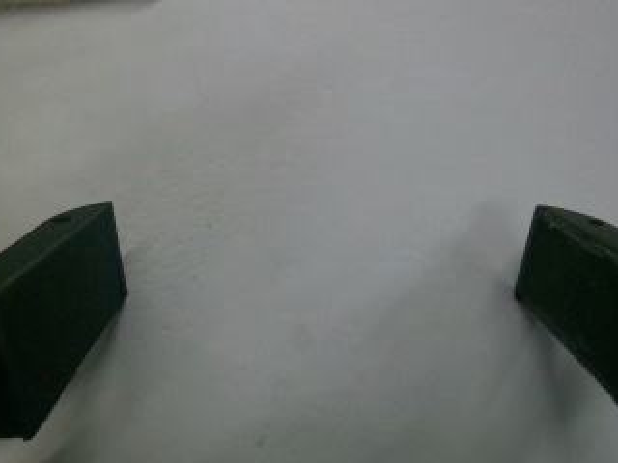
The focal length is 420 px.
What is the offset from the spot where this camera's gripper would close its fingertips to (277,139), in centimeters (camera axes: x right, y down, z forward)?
(-1.5, -2.7, 0.4)

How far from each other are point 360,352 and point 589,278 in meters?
0.046

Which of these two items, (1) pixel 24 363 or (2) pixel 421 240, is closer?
(1) pixel 24 363

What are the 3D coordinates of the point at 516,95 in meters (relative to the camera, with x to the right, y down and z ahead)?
(0.063, -0.041, 0.129)

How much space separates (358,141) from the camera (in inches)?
4.64

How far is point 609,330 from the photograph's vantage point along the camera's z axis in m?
0.068

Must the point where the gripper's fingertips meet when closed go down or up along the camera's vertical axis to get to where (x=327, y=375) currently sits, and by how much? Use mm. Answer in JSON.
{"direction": "down", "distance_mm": 29}

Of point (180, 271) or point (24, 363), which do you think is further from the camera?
point (180, 271)

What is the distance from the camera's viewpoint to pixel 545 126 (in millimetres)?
125

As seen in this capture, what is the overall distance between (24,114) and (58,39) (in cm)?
2.9

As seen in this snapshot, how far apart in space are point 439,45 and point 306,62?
0.044 meters

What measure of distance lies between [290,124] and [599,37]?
0.110 meters

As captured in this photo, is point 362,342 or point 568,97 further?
point 568,97

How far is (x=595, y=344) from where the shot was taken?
0.071 m

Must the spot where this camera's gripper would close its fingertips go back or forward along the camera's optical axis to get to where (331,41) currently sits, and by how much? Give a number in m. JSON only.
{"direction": "forward", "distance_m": 0.021}

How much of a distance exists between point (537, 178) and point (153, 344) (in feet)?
0.354

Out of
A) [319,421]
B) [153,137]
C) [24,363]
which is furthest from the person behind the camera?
[153,137]

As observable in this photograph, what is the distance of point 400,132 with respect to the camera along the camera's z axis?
0.394 ft

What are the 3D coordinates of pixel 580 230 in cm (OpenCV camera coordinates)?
(4.8, 0.0, 7.5)

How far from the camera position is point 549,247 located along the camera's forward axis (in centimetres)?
8.1

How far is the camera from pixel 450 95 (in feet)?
0.417

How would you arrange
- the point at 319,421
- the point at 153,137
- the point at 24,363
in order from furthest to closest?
1. the point at 153,137
2. the point at 319,421
3. the point at 24,363

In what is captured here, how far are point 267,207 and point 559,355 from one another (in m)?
0.077

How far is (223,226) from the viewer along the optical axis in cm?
10.4

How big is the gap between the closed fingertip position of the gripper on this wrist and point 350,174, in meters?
0.018

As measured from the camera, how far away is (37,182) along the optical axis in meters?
0.106

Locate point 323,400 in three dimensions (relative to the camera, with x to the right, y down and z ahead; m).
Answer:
(0.003, 0.036, 0.089)
